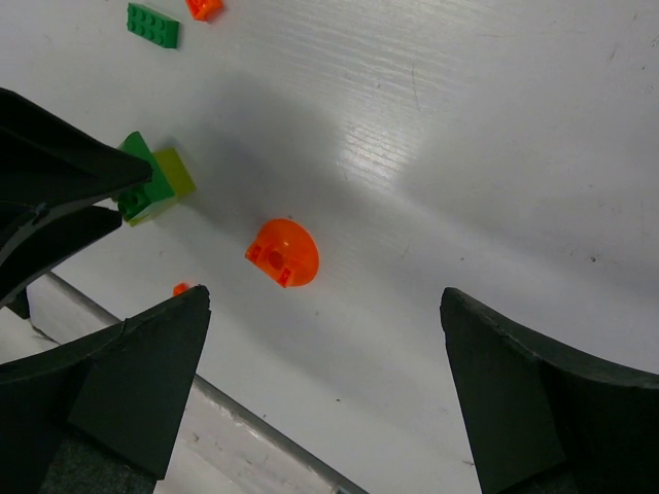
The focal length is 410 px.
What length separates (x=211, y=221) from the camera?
0.286 metres

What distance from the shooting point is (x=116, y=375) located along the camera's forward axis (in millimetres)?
89

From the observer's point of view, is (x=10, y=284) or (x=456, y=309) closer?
(x=456, y=309)

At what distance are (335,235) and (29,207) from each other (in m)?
0.148

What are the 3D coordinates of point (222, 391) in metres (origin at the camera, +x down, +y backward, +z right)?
(0.131, -0.359, -0.102)

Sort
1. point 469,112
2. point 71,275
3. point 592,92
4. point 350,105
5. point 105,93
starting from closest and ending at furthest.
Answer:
point 592,92 → point 469,112 → point 350,105 → point 105,93 → point 71,275

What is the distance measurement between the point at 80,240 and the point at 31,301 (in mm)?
297

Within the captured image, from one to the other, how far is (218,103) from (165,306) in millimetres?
163

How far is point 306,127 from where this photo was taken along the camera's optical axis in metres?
0.224

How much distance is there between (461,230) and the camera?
0.670ft

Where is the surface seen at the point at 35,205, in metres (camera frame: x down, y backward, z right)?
(-0.017, -0.176, -0.133)

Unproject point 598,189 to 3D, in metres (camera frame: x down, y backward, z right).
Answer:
(-0.023, -0.170, 0.111)

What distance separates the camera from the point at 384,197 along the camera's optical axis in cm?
21.7

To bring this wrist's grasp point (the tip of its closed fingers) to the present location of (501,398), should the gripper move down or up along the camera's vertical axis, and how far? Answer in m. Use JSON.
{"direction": "down", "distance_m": 0.018}

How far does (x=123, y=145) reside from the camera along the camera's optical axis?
0.840 ft

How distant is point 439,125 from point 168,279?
0.828 feet

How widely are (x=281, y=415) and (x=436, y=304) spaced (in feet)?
0.594

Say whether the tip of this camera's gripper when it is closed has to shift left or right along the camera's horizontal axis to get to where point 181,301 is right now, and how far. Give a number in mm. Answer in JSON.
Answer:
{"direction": "left", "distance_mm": 44}

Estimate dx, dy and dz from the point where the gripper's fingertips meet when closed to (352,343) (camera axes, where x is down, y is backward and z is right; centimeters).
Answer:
(4.7, -11.7, 1.5)

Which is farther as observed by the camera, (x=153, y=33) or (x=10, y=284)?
(x=153, y=33)

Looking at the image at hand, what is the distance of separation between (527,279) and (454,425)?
113 millimetres

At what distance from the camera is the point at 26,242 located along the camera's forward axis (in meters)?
0.231

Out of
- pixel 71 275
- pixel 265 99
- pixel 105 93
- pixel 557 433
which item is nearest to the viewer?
pixel 557 433

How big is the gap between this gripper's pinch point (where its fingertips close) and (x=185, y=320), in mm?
48

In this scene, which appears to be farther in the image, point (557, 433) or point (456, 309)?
point (456, 309)

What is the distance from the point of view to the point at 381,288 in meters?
0.240

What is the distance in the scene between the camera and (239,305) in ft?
1.000
